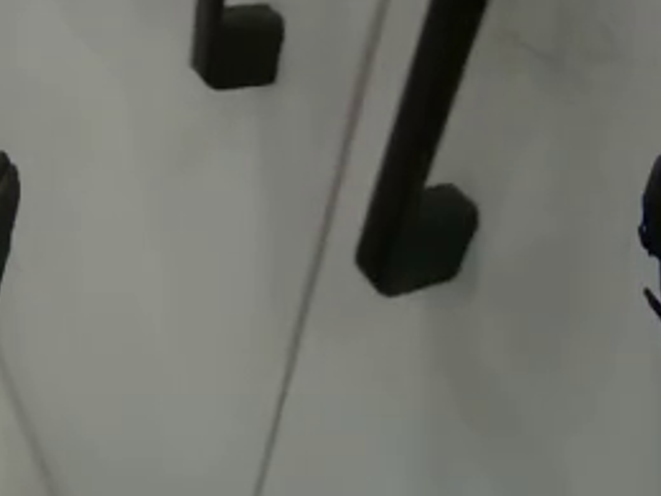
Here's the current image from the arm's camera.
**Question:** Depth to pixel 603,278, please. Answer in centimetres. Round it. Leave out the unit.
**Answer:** 15

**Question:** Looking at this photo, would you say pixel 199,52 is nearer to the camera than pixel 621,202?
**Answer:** No.

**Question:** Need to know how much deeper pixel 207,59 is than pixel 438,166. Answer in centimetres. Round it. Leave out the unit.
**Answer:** 3

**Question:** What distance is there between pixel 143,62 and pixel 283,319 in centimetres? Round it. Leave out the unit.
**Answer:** 12

